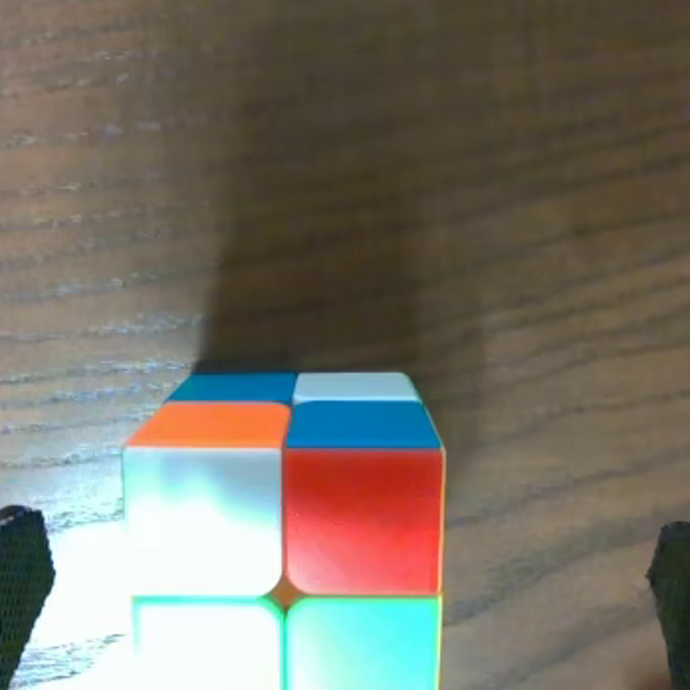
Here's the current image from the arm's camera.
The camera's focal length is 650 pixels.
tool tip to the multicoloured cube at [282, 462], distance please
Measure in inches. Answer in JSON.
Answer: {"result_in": 0.7}
